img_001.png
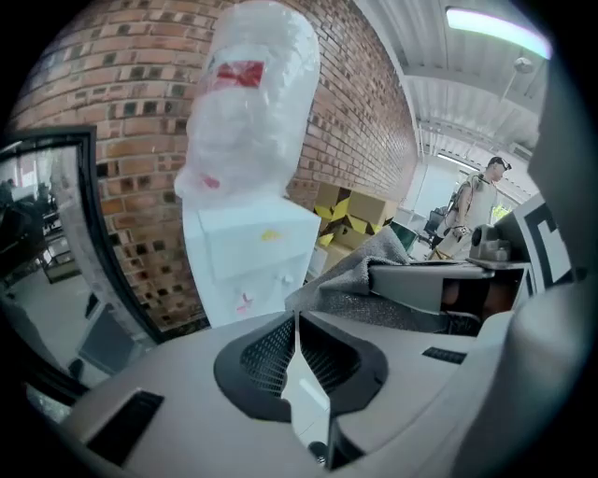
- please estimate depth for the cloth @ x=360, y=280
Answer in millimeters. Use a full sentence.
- From where the picture was taken, the cloth @ x=360, y=280 is about 114 mm away.
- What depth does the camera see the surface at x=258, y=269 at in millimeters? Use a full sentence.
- From the look of it, the surface at x=258, y=269 is 282 mm from the camera.
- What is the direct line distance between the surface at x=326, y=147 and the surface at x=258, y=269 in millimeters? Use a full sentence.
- The Euclidean distance from the surface at x=326, y=147 to the surface at x=258, y=269 measures 738 mm.
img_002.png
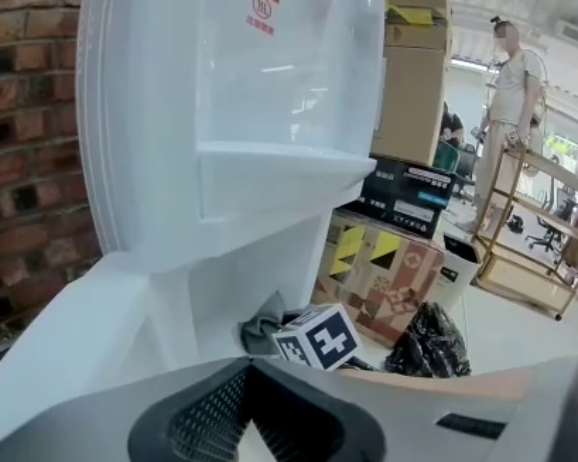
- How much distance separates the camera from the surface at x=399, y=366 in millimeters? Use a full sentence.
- The surface at x=399, y=366 is at a depth of 438 mm.
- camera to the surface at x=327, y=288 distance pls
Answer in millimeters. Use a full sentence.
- In this image, the depth of the surface at x=327, y=288 is roughly 573 mm.
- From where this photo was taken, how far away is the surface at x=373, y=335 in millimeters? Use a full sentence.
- Seen from the camera, the surface at x=373, y=335 lies at a depth of 525 mm.
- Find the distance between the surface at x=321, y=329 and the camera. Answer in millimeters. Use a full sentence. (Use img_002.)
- The depth of the surface at x=321, y=329 is 216 mm.
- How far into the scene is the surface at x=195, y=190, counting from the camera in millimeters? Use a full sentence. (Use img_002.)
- The surface at x=195, y=190 lies at roughly 87 mm from the camera.
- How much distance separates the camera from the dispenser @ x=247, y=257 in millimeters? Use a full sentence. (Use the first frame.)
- The estimated depth of the dispenser @ x=247, y=257 from the camera is 243 mm.
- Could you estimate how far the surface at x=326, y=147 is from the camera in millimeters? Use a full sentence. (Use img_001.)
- The depth at the surface at x=326, y=147 is 700 mm.
